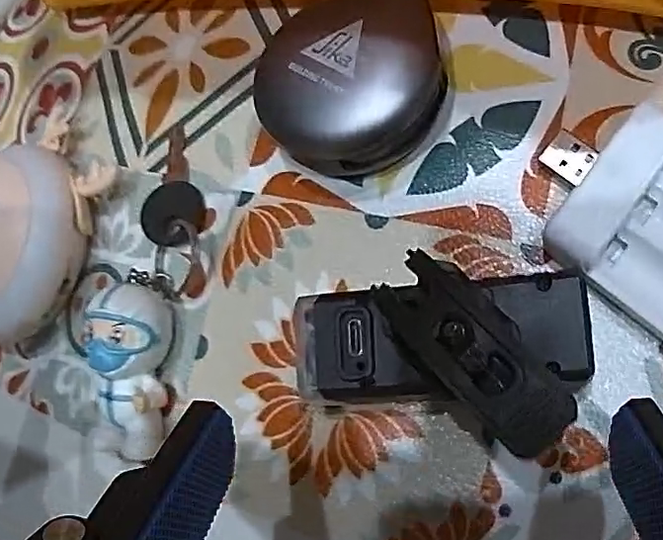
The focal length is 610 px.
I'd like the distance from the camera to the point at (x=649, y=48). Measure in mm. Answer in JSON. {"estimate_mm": 153}
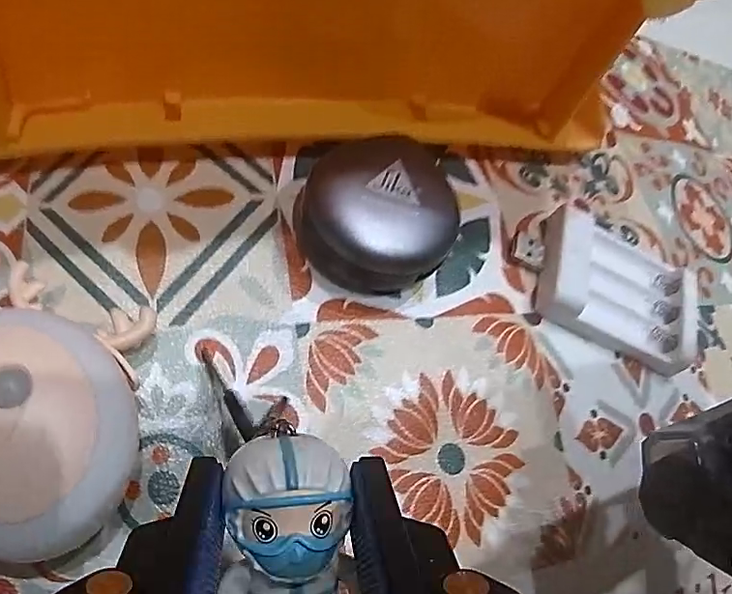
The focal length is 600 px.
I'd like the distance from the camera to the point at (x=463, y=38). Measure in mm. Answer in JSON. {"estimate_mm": 199}
